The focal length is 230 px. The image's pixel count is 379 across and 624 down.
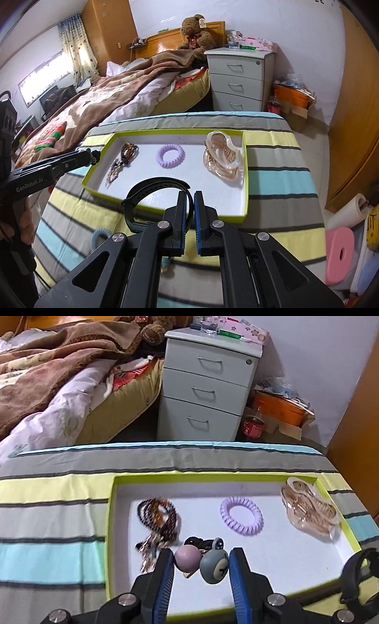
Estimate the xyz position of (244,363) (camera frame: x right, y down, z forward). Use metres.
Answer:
(0.214, -0.431, 0.854)

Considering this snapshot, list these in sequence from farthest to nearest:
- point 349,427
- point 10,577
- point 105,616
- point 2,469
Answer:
1. point 349,427
2. point 2,469
3. point 10,577
4. point 105,616

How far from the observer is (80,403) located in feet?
1.867

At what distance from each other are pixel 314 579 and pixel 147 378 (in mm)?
931

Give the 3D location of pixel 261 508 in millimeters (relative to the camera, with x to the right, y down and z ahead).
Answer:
(92, 48, 285)

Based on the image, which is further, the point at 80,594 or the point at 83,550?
the point at 83,550

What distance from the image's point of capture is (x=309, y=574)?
0.217 m

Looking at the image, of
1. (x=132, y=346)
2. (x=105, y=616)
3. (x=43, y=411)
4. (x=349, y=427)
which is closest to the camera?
(x=105, y=616)

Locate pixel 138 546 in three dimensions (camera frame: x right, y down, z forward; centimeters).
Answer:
(-5.0, 7.4, 21.6)

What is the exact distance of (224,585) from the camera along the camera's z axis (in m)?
0.200

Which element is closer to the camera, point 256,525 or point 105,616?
point 105,616

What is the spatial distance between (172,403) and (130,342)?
14.03 inches

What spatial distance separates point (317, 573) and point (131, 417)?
2.743 feet

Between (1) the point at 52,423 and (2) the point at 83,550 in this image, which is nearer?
(2) the point at 83,550

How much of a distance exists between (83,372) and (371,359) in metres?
1.401

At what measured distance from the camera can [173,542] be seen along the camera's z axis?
8.99 inches

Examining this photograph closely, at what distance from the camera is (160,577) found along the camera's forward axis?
0.090 m

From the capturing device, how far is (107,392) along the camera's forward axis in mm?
744

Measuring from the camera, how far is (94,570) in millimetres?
192

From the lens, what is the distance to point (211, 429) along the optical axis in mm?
1085

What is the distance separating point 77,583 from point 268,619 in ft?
0.592

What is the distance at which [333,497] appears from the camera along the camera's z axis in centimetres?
32.7

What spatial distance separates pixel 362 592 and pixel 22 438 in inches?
25.64
